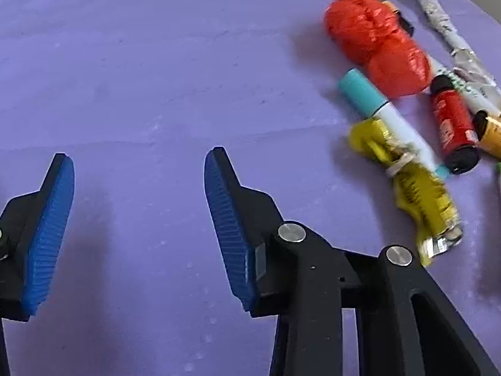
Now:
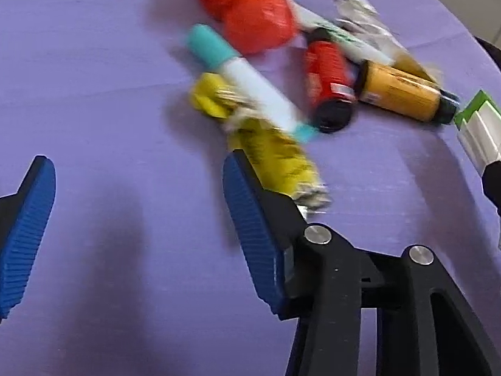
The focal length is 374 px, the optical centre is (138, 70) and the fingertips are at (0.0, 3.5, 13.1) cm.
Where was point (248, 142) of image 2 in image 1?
[405, 183]
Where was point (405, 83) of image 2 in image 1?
out of view
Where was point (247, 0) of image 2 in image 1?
[391, 48]
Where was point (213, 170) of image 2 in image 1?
[378, 210]
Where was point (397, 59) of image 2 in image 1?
out of view
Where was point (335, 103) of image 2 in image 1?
[469, 149]
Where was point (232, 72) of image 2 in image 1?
[386, 118]
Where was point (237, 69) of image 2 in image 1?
[388, 115]
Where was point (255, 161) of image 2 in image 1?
[415, 201]
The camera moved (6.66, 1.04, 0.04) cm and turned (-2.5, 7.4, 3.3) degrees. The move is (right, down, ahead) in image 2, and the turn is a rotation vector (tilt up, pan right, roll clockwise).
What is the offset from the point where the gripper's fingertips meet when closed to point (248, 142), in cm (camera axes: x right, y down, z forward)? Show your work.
In image 1: (405, 183)
Lens distortion: too large to triangulate
Estimated depth ≈ 15.7 cm
Right of the camera ≈ 4.8 cm
Down from the camera ≈ 3.1 cm
From the fingertips = (right, down, depth) - fingertips = (4.8, 3.1, 15.7) - (0.0, 3.5, 13.1) = (4.8, -0.4, 2.6) cm
Is that point where the fingertips would close? no
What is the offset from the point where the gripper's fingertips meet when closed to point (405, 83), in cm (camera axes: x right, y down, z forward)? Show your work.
In image 1: out of view, so can't triangulate
Estimated depth ≈ 16.9 cm
Right of the camera ≈ 14.9 cm
Down from the camera ≈ 0.7 cm
From the fingertips = (right, down, depth) - fingertips = (14.9, 0.7, 16.9) - (0.0, 3.5, 13.1) = (14.9, -2.8, 3.8) cm
Is that point where the fingertips would close? no
